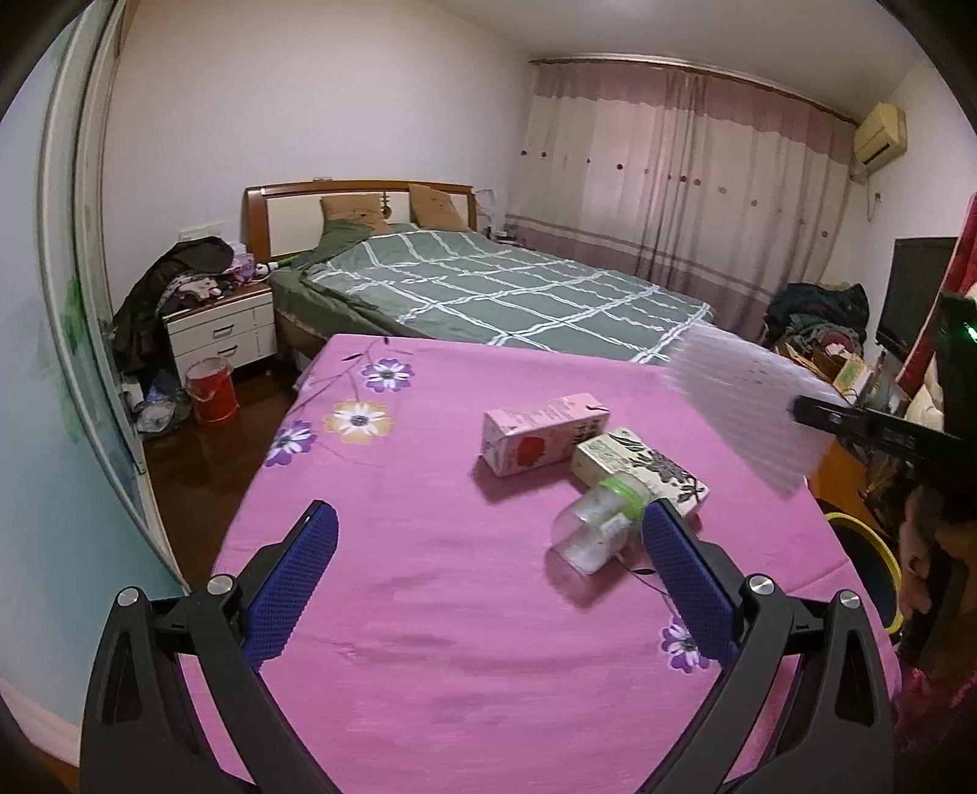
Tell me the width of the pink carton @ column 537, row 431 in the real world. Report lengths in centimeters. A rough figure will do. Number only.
6

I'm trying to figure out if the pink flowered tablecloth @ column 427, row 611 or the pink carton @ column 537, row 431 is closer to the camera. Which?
pink flowered tablecloth

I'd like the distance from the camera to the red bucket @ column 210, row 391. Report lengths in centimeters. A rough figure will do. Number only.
131

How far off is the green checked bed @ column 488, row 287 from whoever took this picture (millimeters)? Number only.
1549

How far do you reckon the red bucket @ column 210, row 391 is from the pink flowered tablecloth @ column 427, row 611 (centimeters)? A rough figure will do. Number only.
160

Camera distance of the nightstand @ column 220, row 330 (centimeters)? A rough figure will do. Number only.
142

